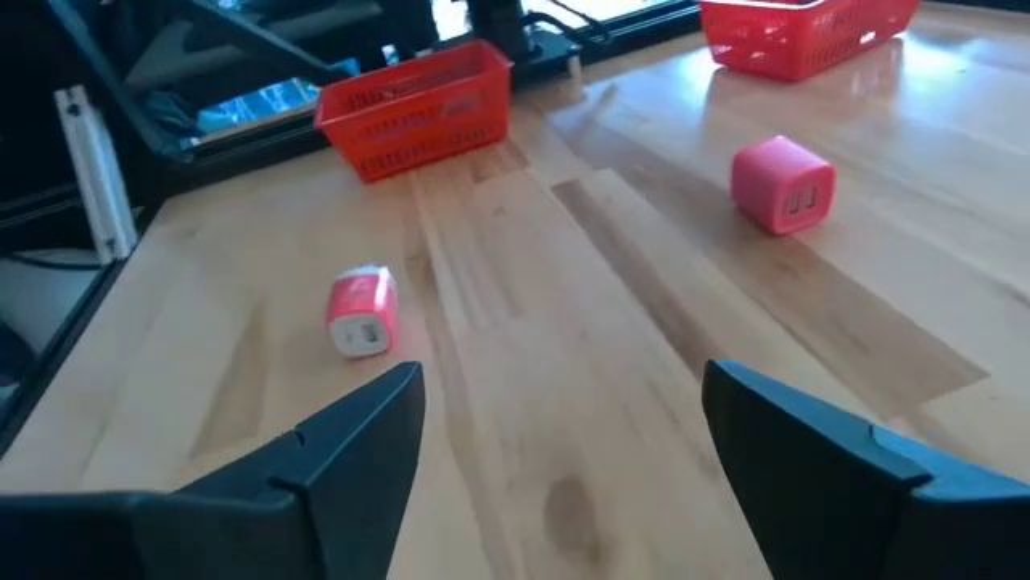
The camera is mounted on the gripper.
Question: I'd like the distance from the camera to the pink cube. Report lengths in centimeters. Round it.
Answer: Around 24 cm.

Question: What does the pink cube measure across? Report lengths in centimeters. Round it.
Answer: Around 5 cm.

